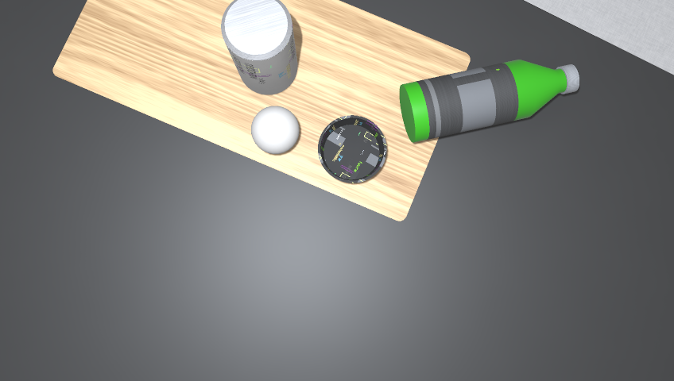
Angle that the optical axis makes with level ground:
83 degrees
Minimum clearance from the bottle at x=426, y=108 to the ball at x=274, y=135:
115 millimetres
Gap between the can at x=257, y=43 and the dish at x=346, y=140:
65 millimetres
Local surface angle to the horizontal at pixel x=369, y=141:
0 degrees
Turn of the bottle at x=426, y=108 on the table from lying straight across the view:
13 degrees
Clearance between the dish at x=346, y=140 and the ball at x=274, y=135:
22 millimetres
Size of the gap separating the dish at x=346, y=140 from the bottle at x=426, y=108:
28 millimetres
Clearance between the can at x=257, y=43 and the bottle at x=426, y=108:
114 millimetres
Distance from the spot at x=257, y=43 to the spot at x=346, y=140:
159 millimetres
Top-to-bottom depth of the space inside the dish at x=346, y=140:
18 millimetres
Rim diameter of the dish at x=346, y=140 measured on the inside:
69 millimetres
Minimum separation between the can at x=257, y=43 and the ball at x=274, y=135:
20 millimetres
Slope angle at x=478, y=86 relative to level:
11 degrees
